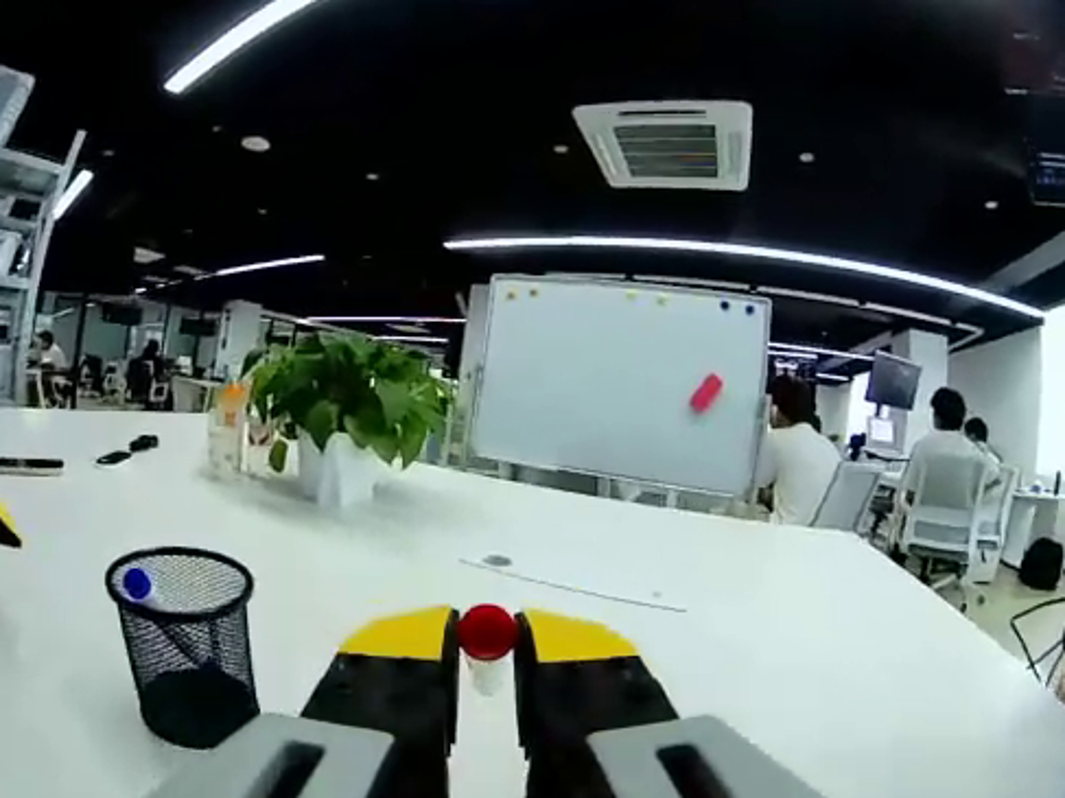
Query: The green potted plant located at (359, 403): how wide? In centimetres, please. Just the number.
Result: 31.7
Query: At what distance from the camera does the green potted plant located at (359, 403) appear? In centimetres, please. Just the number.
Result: 70.3
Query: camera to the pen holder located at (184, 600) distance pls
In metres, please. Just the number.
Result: 0.225
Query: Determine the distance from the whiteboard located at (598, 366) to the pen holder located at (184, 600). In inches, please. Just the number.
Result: 50.3
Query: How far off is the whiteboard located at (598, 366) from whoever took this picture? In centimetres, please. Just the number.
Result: 134.8
